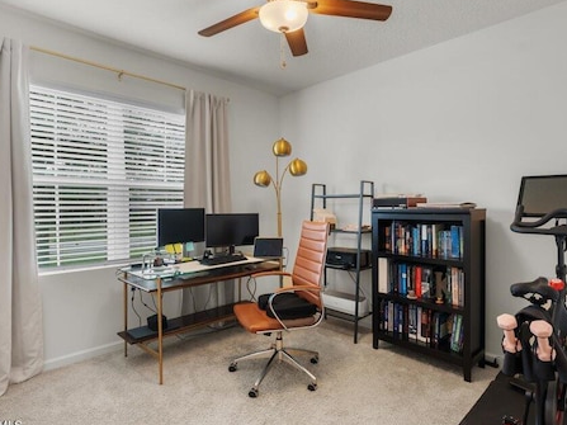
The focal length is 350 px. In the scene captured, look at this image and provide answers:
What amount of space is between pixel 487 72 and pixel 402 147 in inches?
32.9

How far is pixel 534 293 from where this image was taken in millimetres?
1106

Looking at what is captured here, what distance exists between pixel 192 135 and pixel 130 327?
1.81 metres

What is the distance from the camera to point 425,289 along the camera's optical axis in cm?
268

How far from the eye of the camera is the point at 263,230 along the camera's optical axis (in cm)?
402

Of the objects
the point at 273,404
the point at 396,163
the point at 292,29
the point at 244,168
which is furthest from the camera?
the point at 244,168

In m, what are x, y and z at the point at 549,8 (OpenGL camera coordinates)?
(1.79, 1.37, -2.33)

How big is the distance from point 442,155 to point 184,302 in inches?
104

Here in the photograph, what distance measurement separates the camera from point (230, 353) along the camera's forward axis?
2.84 metres

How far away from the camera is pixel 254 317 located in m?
2.39

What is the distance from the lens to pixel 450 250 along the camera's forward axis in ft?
8.36

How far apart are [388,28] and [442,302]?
2.11 meters

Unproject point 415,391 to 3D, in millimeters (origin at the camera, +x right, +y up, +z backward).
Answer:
(859, -1164, -2231)

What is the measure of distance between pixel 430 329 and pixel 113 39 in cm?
341

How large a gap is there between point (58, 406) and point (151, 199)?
5.57ft

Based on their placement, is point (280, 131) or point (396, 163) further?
point (280, 131)

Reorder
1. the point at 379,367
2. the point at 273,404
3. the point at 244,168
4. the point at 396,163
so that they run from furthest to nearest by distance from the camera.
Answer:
the point at 244,168 → the point at 396,163 → the point at 379,367 → the point at 273,404

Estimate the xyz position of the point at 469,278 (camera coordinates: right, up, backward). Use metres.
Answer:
(1.30, -0.46, -2.39)

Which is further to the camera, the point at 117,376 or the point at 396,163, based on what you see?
the point at 396,163

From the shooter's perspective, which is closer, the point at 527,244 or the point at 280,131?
the point at 527,244

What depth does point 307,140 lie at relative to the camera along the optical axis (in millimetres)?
3934

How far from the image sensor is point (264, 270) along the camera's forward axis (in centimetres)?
293

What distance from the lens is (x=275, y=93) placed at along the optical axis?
4122mm
